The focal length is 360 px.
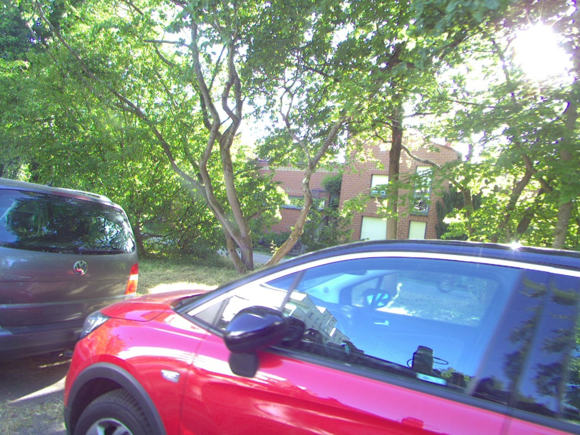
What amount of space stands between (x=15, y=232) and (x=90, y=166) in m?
5.94

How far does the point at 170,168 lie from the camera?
366 inches

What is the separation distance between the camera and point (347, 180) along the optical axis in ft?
67.4

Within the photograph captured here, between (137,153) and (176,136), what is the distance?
1041 mm

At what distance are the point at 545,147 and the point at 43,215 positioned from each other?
4.94 metres

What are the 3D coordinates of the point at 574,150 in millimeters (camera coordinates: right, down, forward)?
(2879, -652, 3820)

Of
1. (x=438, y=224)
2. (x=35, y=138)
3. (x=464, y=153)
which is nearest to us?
(x=464, y=153)

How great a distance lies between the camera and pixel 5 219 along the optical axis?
253 cm

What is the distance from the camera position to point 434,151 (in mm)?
4129

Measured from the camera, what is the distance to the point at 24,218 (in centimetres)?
266

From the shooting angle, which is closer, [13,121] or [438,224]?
[13,121]

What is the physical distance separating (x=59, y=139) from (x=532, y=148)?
8.38m

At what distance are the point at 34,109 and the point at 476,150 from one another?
7.81 meters

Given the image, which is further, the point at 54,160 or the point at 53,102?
the point at 53,102

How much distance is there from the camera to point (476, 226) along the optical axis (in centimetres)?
869

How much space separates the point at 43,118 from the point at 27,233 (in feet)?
18.5

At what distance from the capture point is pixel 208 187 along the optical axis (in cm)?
851

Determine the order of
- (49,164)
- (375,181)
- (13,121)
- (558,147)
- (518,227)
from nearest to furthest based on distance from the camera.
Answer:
(558,147) < (13,121) < (49,164) < (518,227) < (375,181)

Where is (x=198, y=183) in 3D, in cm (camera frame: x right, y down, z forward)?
(-237, -84, 916)

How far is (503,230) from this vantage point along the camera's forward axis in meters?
8.46

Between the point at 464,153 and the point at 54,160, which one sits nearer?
the point at 464,153

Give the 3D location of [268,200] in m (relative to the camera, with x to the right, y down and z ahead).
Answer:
(-0.58, -0.42, 9.31)

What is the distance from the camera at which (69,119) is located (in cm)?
850
